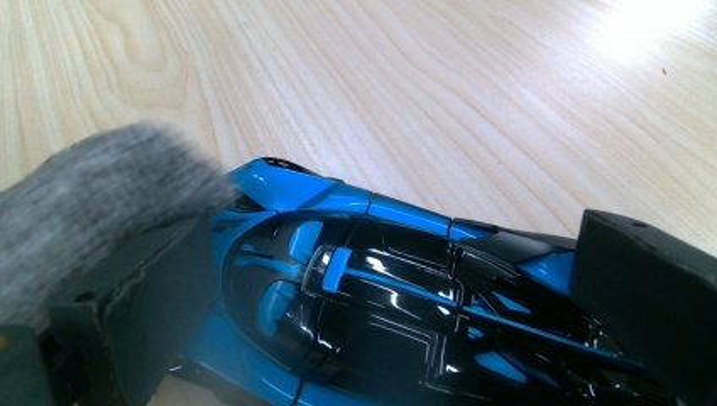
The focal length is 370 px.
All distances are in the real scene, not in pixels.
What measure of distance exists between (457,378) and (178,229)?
65mm

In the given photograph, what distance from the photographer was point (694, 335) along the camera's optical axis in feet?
0.20

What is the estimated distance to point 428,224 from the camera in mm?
90

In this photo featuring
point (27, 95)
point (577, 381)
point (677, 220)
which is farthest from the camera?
point (27, 95)

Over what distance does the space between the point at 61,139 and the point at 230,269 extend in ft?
0.40

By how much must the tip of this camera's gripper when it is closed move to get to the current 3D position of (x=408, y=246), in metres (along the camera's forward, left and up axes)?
(-0.025, -0.003, -0.004)

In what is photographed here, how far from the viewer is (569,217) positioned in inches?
5.30

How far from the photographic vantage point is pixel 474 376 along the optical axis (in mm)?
75

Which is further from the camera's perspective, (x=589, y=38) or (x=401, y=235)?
(x=589, y=38)

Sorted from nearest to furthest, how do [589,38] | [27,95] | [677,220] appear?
[677,220] → [27,95] → [589,38]

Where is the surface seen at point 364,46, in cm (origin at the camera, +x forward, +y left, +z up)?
(18.8, -0.3, 8.0)

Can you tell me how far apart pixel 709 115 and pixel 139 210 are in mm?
224

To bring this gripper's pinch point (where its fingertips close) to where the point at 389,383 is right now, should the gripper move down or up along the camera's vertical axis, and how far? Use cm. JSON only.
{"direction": "down", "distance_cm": 3.1}

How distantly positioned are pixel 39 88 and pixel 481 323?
0.21 meters

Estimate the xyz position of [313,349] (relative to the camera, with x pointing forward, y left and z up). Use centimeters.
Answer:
(7.8, 0.9, -3.1)

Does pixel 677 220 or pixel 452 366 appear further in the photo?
pixel 677 220

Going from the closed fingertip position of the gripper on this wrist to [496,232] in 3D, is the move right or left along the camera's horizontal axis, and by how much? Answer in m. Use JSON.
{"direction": "right", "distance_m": 0.025}

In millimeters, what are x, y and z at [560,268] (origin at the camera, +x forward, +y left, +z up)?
(83, -46, -15)

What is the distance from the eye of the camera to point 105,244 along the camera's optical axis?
0.238ft

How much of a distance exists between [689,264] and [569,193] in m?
0.08

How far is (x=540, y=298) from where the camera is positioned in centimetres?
8.0

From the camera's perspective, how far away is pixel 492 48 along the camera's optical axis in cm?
18.8

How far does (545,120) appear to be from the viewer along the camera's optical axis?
161mm

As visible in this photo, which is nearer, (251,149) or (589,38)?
(251,149)

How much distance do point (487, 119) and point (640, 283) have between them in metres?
0.10

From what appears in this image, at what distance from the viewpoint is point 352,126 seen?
0.521 feet

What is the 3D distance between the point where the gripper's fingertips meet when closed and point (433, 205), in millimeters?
32
